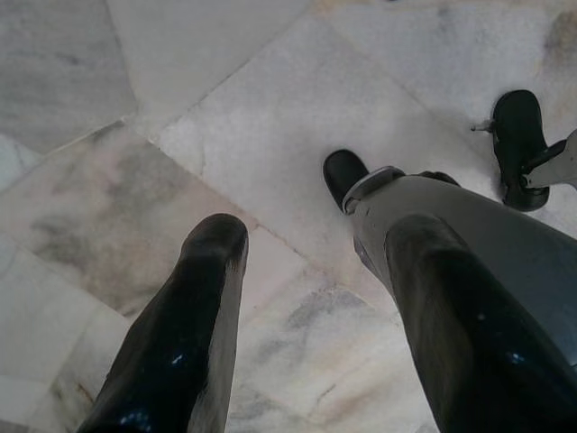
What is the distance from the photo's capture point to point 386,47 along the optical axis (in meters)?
0.54

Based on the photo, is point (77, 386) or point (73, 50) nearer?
point (73, 50)

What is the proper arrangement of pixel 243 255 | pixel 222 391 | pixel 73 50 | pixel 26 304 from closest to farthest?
pixel 222 391, pixel 243 255, pixel 73 50, pixel 26 304

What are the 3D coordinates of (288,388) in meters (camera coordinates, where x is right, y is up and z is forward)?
(0.000, -0.325, 0.686)

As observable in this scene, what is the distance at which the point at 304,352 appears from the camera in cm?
66.3

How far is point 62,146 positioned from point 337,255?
0.48m

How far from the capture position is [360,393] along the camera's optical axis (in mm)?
679

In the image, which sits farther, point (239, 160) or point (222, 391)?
point (239, 160)

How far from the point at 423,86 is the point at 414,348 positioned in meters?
0.55

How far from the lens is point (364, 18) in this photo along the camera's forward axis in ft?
1.74

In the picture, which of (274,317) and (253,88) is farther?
(274,317)

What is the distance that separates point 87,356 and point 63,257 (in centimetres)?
20.5

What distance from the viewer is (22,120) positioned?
1.890ft

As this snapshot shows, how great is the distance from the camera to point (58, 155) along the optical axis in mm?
587

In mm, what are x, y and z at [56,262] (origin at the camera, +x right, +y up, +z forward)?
(-412, -82, 641)

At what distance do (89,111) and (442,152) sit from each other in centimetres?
56.0

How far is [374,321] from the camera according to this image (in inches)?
25.09

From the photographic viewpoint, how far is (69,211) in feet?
2.01

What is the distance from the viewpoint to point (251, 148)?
57.7 cm

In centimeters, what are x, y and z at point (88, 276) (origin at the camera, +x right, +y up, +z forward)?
(-35.4, -10.6, 64.2)

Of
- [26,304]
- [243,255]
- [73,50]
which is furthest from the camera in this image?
[26,304]

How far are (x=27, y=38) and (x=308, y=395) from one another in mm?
758

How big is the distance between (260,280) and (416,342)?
56.0 cm
